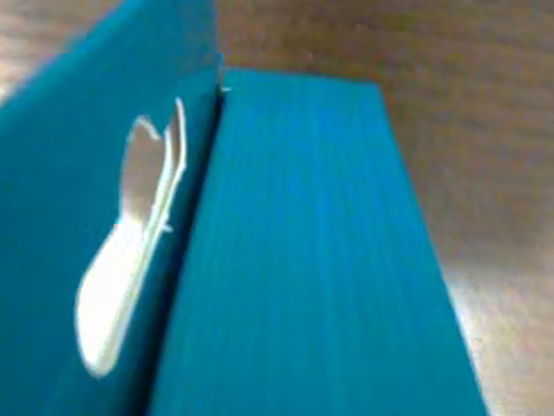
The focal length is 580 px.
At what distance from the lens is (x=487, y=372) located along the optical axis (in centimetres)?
11.5

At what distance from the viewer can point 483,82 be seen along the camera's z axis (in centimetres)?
8.6

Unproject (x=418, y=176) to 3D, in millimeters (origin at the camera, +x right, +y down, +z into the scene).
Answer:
(24, -5, 95)

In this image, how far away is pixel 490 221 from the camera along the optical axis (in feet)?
0.322

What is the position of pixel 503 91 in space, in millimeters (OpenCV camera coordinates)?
(35, -18, 87)

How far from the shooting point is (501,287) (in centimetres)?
10.5

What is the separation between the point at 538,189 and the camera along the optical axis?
0.094 m

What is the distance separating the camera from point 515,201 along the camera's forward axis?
0.096 meters

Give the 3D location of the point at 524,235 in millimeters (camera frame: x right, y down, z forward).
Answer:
(44, 5, 99)

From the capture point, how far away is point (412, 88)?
88mm

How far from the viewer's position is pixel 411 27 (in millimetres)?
84

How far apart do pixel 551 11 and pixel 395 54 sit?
0.023m

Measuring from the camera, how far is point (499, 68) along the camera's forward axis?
3.35 inches

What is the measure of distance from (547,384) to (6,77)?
116 mm
